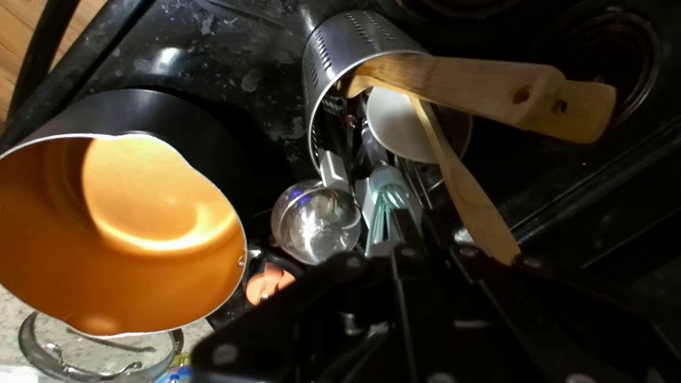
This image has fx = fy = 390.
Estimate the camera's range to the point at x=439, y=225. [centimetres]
Depth: 15.1cm.

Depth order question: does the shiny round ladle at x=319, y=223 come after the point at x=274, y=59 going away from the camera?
No

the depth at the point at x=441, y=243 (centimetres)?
13.8cm.

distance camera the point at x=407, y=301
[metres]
Maybe 0.095m.

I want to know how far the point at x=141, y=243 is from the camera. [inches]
Close to 19.2in.

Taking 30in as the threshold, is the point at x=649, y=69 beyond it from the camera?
No

